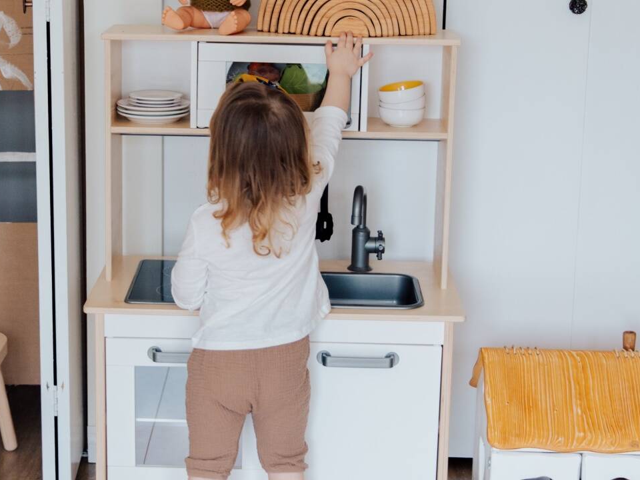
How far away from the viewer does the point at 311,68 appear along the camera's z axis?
7.97ft

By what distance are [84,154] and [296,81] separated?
2.40ft

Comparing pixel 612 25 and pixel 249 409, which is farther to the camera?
pixel 612 25

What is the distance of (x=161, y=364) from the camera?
2.40 metres

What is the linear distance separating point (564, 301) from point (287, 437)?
105 centimetres

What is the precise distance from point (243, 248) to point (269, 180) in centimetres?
17

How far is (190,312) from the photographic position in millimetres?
2340

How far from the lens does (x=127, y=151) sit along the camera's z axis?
2.73 metres

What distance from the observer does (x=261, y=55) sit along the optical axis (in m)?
2.41

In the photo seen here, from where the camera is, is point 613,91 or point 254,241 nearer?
point 254,241

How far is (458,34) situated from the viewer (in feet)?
8.83

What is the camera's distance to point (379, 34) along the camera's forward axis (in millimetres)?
2434

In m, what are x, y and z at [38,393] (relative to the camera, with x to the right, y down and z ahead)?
(-0.99, 0.54, 3.36)

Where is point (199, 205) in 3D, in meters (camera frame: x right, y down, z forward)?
(-0.35, -0.10, 2.78)

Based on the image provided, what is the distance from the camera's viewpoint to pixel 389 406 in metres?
2.45

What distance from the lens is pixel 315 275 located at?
224 cm

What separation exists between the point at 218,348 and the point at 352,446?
0.52 m

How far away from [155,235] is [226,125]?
860 millimetres

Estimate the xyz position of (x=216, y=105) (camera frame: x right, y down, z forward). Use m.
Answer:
(-0.26, -0.34, 2.44)

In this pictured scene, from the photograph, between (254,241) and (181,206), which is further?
(181,206)

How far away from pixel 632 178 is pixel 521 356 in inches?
25.5
